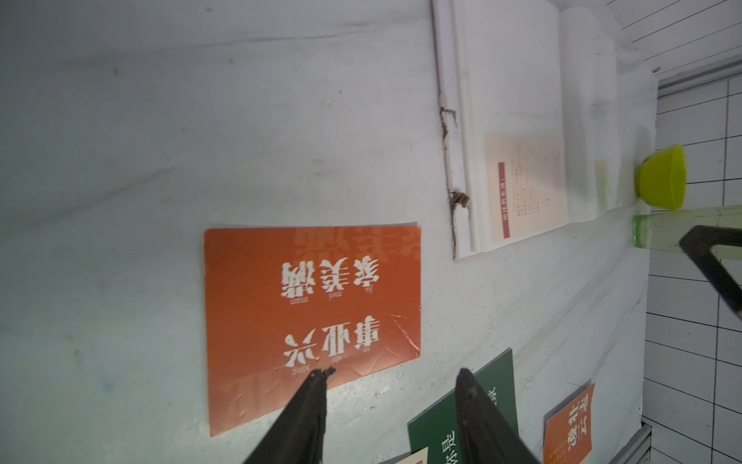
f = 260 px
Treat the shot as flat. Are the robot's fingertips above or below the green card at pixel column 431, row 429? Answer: above
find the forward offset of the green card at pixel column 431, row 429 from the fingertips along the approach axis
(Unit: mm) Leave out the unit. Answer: 64
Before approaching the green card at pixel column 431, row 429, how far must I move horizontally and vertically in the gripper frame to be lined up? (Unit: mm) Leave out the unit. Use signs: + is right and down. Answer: (+41, +152)
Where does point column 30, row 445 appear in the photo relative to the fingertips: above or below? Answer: below
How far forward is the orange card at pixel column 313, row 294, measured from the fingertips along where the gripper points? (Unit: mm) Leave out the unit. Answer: 68
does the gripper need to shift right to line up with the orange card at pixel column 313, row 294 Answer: no
